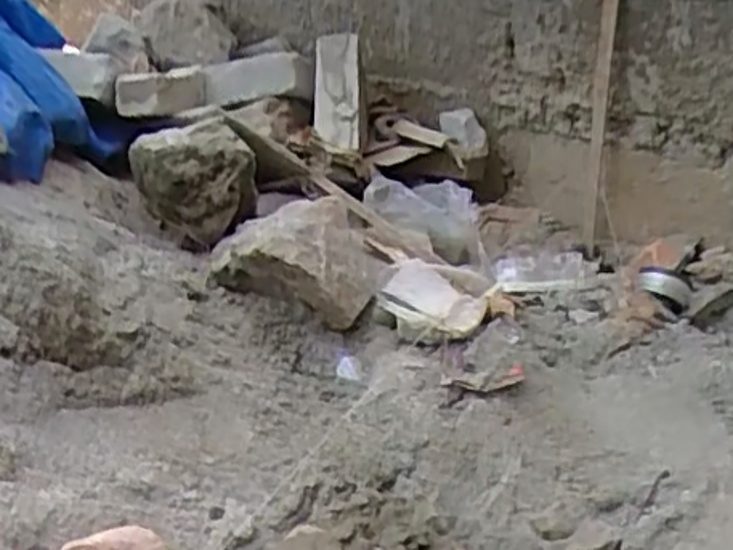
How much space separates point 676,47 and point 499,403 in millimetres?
600

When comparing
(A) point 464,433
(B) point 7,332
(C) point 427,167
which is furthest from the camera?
(C) point 427,167

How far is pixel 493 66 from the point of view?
63.45 inches

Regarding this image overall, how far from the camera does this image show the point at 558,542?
1106mm

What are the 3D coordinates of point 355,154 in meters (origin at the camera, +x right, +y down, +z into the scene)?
(-0.018, -0.195, 1.522)

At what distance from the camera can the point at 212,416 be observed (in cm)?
113.8

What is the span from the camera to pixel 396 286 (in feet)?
4.346

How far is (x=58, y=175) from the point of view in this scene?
1.376m

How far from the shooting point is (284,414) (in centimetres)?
117.9

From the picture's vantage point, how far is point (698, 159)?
4.607 feet

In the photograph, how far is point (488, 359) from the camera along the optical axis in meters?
1.211

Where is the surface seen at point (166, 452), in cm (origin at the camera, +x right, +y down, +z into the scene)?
(-23.3, 20.8, 110.0)

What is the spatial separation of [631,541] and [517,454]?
0.571ft

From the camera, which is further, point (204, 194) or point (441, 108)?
point (441, 108)

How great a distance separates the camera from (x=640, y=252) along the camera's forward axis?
1546 mm

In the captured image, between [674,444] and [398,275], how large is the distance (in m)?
0.440

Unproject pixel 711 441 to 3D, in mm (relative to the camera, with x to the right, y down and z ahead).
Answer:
(427, 206, 1146)

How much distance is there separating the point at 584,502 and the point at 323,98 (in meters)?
0.820

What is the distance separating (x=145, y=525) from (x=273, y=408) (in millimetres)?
243

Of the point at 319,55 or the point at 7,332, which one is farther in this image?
the point at 319,55

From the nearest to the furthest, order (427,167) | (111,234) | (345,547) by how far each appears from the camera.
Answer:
(345,547), (111,234), (427,167)

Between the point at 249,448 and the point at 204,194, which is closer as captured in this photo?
the point at 249,448

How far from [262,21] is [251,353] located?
0.874 m
